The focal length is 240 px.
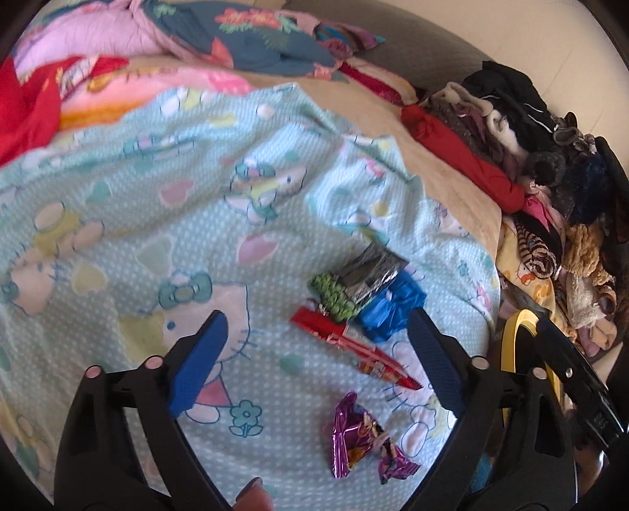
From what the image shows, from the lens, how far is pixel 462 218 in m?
0.43

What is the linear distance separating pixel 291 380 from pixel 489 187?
825 mm

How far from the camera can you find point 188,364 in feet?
0.22

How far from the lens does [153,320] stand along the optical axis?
0.440 ft

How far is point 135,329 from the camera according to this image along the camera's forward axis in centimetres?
12.4

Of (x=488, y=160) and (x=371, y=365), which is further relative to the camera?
(x=488, y=160)

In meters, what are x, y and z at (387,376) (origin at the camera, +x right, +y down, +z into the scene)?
(0.052, 0.091, 0.152)

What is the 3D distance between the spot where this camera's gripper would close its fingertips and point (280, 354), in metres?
0.05

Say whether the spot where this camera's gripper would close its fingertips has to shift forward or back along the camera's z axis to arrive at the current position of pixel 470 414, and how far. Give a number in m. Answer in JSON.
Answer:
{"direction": "back", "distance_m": 0.087}

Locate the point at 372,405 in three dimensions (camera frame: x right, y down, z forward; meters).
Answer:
(0.044, 0.117, 0.151)

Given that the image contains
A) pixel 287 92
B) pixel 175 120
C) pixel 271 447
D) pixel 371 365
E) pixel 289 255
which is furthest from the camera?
pixel 287 92

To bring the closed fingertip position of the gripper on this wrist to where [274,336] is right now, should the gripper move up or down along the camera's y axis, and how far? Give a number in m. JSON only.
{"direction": "down", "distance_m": 0.026}

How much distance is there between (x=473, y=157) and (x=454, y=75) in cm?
78.6

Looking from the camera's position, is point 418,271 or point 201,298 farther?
point 418,271

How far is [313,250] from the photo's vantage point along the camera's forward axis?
0.20 meters

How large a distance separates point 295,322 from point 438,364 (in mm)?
109

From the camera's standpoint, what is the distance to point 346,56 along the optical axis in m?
0.87

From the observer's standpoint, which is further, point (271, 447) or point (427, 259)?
point (427, 259)

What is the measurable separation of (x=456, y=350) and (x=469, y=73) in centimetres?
153.0

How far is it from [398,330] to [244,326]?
12.5cm

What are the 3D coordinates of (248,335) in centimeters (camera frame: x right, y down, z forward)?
(-4.6, 6.0, 15.8)

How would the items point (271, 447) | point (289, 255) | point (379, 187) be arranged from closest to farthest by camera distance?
point (271, 447) < point (289, 255) < point (379, 187)

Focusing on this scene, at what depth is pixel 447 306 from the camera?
0.25 meters

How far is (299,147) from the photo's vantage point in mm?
298

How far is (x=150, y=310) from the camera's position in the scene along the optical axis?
0.14 meters

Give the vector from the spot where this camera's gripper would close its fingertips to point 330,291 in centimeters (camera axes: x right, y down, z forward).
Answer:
(1.2, -0.4, 5.0)

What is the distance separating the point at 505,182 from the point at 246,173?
0.85 metres
